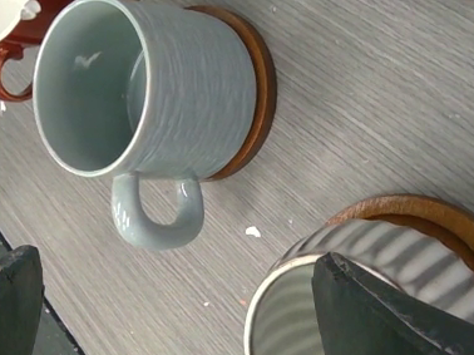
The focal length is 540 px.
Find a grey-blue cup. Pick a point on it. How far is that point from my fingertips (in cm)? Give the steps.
Where the fingertips would meet: at (177, 260), depth ≈ 14.9 cm
Grey-blue cup: at (177, 137), depth ≈ 27.1 cm
Ahead = object depth − fingertip depth = 27.1 − 14.9 = 12.2 cm
Right of the fingertips ≈ -0.2 cm
Down from the fingertips ≈ -4.7 cm
Straight-line distance = √(ahead² + right² + down²) = √(12.2² + (-0.2)² + (-4.7)²) = 13.1 cm
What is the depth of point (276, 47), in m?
0.313
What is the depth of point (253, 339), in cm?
24.0
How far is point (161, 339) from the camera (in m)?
0.390
